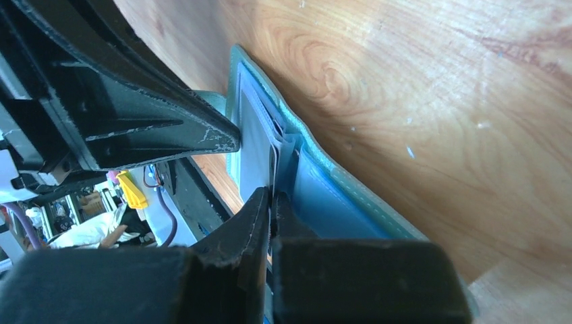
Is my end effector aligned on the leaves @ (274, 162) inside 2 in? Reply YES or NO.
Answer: YES
